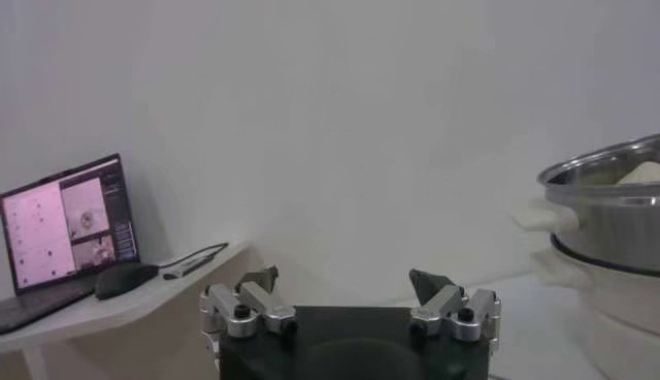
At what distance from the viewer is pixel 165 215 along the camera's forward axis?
0.777m

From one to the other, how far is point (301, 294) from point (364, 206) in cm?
24.0

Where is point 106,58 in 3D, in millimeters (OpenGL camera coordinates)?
(-510, 301, -760)

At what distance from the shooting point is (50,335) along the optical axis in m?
0.439

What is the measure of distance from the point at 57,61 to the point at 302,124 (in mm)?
614

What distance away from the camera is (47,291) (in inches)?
27.59

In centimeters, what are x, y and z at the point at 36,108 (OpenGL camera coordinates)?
(-71.4, 19.9, -81.2)

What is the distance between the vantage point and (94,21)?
0.756m

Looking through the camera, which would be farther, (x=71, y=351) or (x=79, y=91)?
(x=71, y=351)

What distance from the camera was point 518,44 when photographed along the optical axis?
1.996ft

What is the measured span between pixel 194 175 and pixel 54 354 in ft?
2.105

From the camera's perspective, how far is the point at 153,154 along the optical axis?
76.5 centimetres

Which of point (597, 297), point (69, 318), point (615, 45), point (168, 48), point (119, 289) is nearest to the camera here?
point (597, 297)

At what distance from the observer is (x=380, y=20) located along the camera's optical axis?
64.4cm

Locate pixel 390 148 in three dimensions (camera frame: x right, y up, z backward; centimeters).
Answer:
(11.5, 8.5, -66.9)

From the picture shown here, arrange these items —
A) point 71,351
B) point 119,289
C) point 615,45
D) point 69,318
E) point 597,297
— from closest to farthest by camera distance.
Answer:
point 597,297 → point 69,318 → point 119,289 → point 615,45 → point 71,351

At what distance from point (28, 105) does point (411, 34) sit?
2.982 ft

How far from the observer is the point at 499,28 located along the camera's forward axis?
61.1 cm

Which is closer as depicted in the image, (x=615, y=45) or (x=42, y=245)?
(x=615, y=45)

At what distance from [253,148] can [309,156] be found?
0.125 meters

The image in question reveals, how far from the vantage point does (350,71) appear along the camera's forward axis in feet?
2.181

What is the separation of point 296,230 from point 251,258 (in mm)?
125

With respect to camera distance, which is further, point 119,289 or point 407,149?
point 407,149
